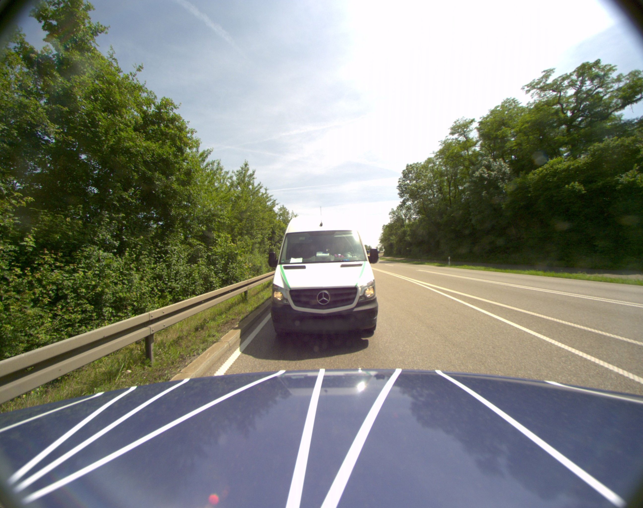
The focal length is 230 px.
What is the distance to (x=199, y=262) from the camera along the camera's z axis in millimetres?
9135

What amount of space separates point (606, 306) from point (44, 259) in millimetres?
13265

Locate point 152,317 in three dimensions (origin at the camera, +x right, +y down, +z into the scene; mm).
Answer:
(-4575, 1651, 6085)

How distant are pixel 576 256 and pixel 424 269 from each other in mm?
11214

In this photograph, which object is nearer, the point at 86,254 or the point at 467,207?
the point at 86,254

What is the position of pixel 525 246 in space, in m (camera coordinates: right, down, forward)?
(21.98, -1.09, 24.48)

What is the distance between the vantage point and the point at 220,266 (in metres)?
9.62

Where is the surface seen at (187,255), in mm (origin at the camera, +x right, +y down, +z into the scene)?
(-5217, -59, 8715)

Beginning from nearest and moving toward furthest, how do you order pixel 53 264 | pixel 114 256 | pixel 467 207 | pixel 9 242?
1. pixel 9 242
2. pixel 53 264
3. pixel 114 256
4. pixel 467 207

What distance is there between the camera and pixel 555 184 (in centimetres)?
1788

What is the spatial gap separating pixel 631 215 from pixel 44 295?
27141mm

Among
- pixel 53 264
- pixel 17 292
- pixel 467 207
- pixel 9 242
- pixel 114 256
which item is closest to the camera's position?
pixel 17 292

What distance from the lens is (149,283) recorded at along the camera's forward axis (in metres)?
6.14

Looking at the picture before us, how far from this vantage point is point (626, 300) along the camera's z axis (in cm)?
689

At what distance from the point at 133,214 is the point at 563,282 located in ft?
57.3

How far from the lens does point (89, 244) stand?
15.8 feet

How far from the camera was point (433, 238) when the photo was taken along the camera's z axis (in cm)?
4442

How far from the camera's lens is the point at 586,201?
17.1 metres

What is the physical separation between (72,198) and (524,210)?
28933 mm

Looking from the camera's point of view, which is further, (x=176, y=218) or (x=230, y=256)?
(x=230, y=256)

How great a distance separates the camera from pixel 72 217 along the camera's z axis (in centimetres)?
463

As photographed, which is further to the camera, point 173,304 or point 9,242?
point 173,304

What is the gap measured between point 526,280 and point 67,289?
17.1 metres
